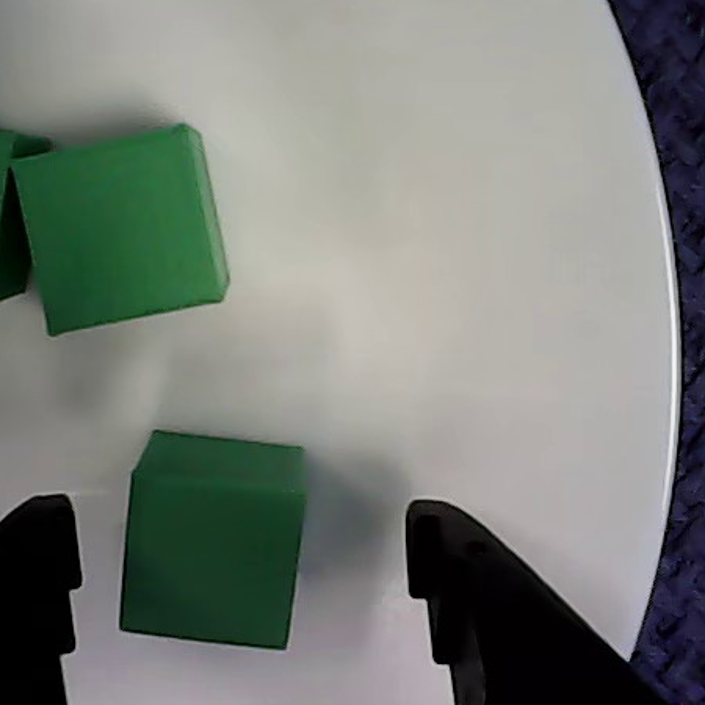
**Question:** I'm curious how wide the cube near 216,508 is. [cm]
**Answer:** 2.0 centimetres

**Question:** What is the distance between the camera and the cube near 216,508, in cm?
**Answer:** 9.4 centimetres

